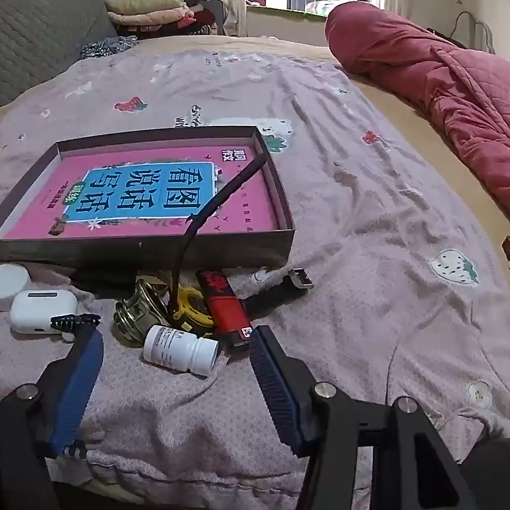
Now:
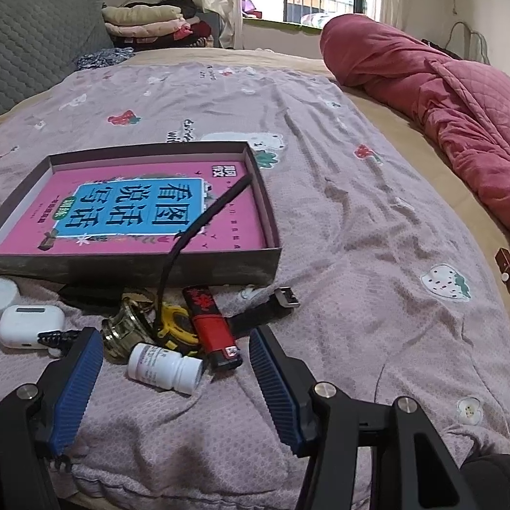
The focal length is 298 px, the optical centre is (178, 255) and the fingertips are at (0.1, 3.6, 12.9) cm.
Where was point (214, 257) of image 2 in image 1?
[226, 239]
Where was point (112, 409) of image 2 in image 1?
[127, 392]
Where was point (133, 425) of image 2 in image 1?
[151, 408]
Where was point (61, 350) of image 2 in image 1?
[75, 335]
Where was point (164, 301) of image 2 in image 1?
[179, 283]
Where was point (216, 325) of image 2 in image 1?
[230, 306]
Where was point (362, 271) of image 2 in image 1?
[372, 254]
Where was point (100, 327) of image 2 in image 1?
[113, 311]
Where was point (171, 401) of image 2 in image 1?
[187, 383]
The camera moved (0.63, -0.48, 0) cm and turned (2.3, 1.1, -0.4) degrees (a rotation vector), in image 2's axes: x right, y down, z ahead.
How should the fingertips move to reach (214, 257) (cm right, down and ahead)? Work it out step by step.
Same point in image 1: (226, 239)
Lens distortion: small
Without the rotation = (226, 239) rotated by (-2.3, -1.1, 0.4) degrees = (220, 251)
Parallax in x = 220 - 214 = 6 px, too small to triangulate
Depth by eye ≈ 22.7 cm
Right of the camera = (x - centre x) · depth / focal length = (214 - 178) · 22.7 / 298 = 2.7 cm
Down from the camera = (y - centre y) · depth / focal length = (257 - 255) · 22.7 / 298 = 0.2 cm
Offset = (right, down, depth) - fingertips = (2.7, 0.2, 22.7) - (0.1, 3.6, 12.9) = (2.6, -3.4, 9.8) cm
Is that point where the fingertips would close? no
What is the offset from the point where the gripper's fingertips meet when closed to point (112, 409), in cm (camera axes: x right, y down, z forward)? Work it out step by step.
Same point in image 1: (127, 392)
Lens distortion: too large to triangulate
Depth by eye ≈ 17.4 cm
Right of the camera ≈ -4.4 cm
Down from the camera ≈ 10.1 cm
Offset = (right, down, depth) - fingertips = (-4.4, 10.1, 17.4) - (0.1, 3.6, 12.9) = (-4.5, 6.5, 4.5) cm
Is that point where the fingertips would close? no
